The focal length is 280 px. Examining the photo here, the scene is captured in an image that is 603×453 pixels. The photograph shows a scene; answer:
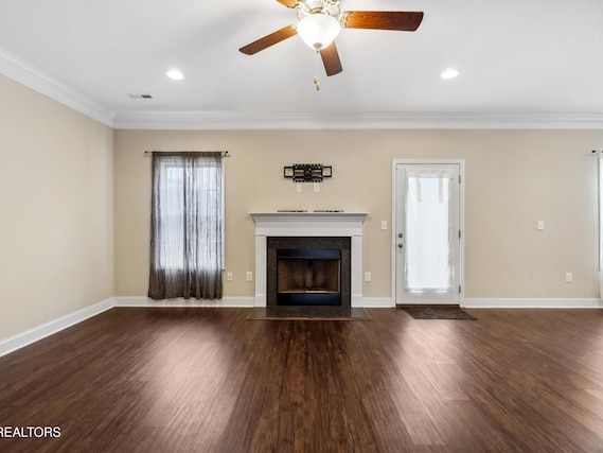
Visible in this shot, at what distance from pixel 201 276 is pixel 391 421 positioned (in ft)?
9.88

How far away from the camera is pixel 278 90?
10.6 ft

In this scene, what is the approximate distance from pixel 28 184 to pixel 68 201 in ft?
1.65

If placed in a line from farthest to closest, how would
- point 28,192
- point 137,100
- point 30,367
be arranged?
point 137,100 > point 28,192 > point 30,367

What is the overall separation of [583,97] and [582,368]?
10.1 feet

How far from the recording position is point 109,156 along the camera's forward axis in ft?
13.0

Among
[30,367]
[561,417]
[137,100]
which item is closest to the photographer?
[561,417]

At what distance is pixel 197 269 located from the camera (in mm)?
3938

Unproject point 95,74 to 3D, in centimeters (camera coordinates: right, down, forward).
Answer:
(-210, -155, 291)

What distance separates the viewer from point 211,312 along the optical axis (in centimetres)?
377

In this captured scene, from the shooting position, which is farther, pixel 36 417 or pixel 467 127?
pixel 467 127

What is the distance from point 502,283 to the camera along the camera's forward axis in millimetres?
3943

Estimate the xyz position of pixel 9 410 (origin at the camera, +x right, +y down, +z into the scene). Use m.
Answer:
(-1.84, 1.15, 1.80)

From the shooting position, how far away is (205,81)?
9.86ft

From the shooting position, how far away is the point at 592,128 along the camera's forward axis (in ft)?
12.8

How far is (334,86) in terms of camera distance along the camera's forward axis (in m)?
3.10

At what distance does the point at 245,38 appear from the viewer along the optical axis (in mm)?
2294

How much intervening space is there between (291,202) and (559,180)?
12.3ft

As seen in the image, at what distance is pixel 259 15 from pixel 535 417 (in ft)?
10.4

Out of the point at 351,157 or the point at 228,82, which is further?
the point at 351,157

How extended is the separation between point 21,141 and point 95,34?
52.3 inches

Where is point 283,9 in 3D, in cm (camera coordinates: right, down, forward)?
(-12, -149, 194)

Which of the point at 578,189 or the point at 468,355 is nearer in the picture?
the point at 468,355
